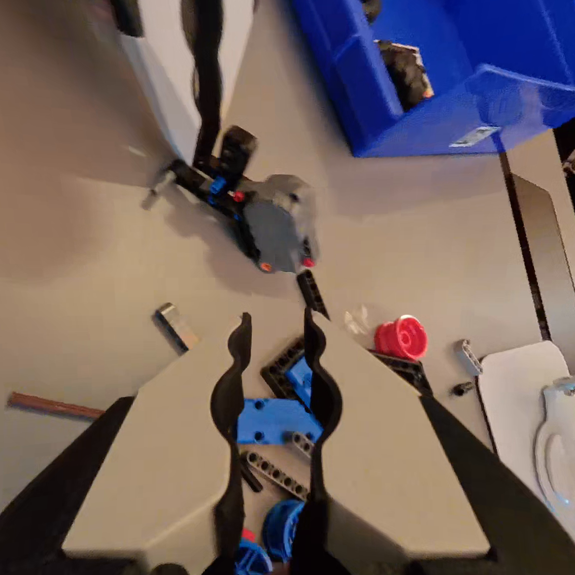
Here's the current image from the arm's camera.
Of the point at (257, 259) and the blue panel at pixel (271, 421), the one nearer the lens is the blue panel at pixel (271, 421).
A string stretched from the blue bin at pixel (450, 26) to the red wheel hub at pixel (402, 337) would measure 0.409 metres.
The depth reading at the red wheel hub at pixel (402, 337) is 0.282 metres.
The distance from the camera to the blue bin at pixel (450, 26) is 0.519 metres.
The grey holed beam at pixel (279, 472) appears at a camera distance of 0.196 metres.
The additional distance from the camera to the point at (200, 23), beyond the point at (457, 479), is 0.140 metres.
